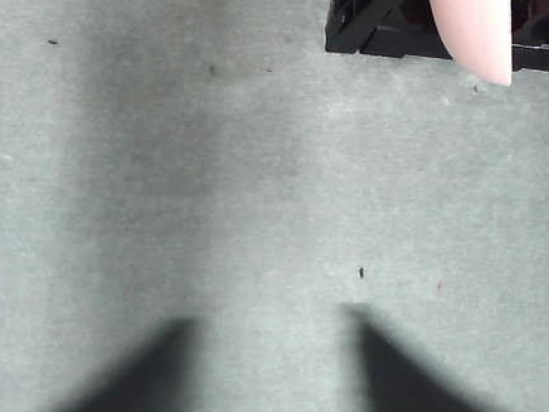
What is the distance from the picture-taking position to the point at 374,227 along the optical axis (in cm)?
28.7

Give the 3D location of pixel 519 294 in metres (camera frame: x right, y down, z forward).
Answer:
(0.128, 0.046, 0.301)

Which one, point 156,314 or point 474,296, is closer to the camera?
point 156,314

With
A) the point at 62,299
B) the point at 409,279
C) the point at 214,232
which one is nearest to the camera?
the point at 62,299

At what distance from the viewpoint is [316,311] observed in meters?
0.274

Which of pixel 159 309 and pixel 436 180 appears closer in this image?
pixel 159 309

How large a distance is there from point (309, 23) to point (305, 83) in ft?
0.109

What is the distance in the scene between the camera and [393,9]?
250mm

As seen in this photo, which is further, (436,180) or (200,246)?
(436,180)

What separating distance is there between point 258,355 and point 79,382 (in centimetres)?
7.7

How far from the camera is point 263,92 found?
282 mm

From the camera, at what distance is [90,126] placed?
0.847ft

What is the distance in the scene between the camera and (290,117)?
0.283 metres

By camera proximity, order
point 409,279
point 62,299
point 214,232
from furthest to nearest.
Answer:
point 409,279
point 214,232
point 62,299

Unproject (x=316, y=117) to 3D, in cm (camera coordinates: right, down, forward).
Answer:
(2.1, -4.5, 28.7)

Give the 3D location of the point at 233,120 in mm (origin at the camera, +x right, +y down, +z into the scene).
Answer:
(-20, -42, 276)

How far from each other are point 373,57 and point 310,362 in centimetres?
15.8

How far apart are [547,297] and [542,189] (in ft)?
0.191

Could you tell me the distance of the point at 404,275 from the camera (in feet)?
0.944

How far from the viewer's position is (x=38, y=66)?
25.6 cm

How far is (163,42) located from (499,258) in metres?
0.204

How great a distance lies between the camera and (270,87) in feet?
0.928

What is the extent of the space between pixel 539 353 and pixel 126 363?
0.206m
